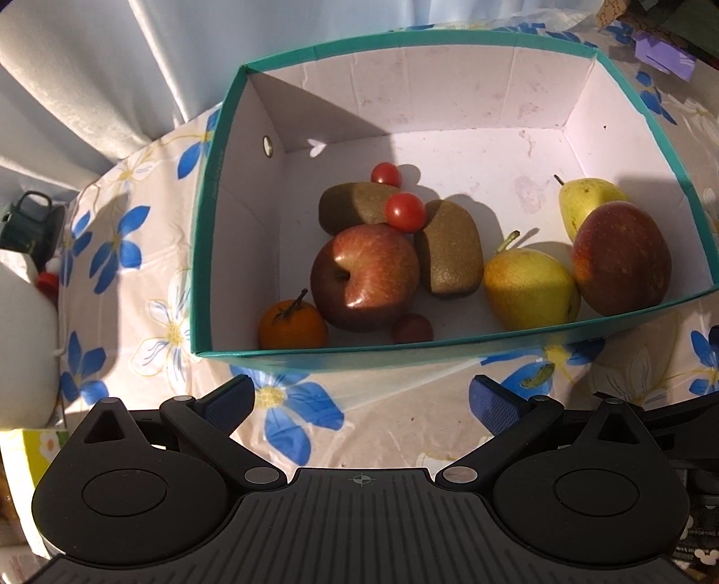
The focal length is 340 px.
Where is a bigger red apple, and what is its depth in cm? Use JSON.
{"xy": [365, 272], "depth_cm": 18.5}
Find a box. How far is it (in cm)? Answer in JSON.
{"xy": [483, 114], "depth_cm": 25.3}
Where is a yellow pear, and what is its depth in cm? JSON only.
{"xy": [530, 289], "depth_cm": 17.2}
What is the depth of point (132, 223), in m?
0.30
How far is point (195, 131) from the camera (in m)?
0.32
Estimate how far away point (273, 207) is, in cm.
25.5
